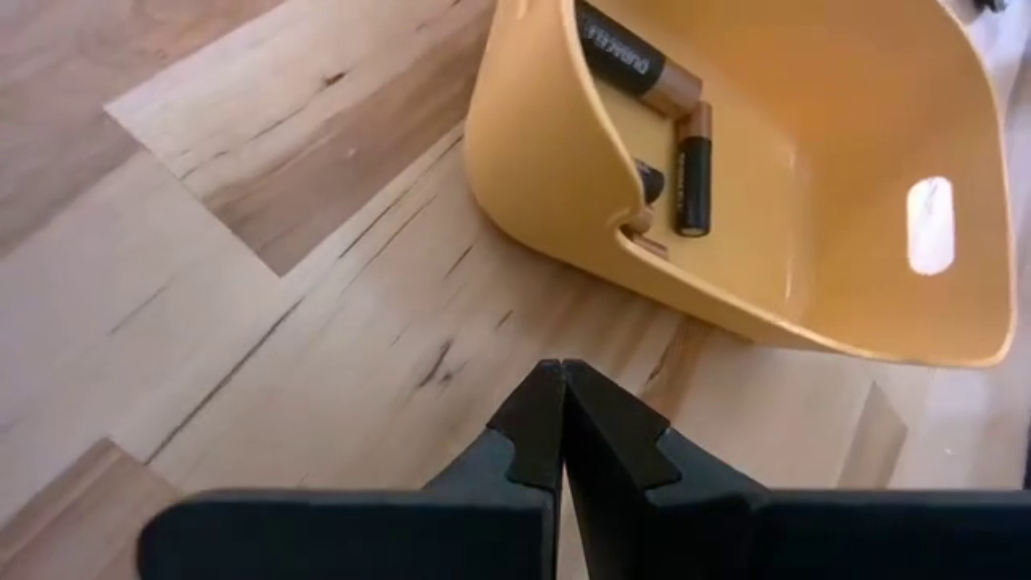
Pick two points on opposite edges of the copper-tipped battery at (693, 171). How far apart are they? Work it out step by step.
Actual size: about 4.0 cm
Edge pixels: (693, 111), (693, 236)
Size in the image = 236 - 111 = 125 px
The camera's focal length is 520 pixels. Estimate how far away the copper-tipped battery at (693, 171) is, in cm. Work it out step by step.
Depth = focal length * actual size / size in the image = 520 * 4.0 / 125 = 16.6 cm
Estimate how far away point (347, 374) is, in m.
0.111
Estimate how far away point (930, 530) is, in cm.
3.6
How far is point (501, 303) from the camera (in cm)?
13.3
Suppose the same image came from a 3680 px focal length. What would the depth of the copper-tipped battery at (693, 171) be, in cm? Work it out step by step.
Depth = focal length * actual size / size in the image = 3680 * 4.0 / 125 = 117.8 cm
